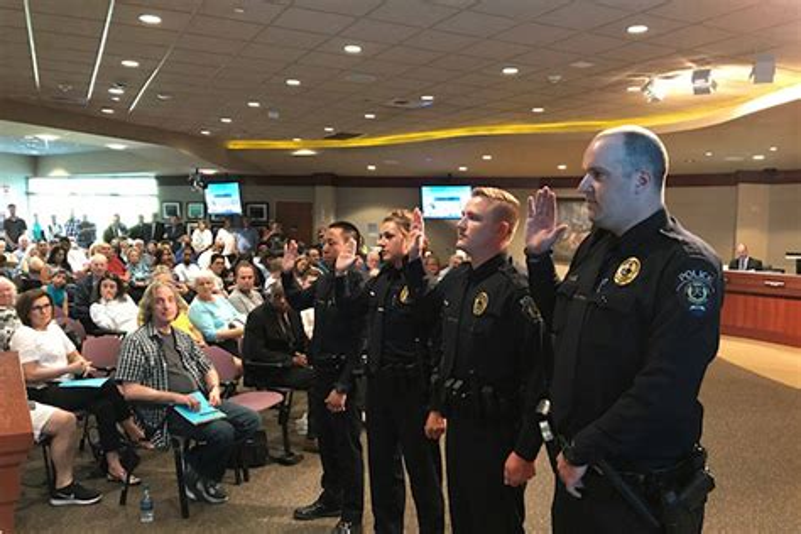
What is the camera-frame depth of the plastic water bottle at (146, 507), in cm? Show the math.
Edge pixels: (146, 486), (147, 523)
Real span across the line of sight ≈ 19.0 cm
Apparent span = √((147 - 146)² + (523 - 486)²) = 37 px
Focal length ≈ 660 px
Depth = focal length × real span / apparent span = 660 × 19.0 / 37 = 338.9 cm
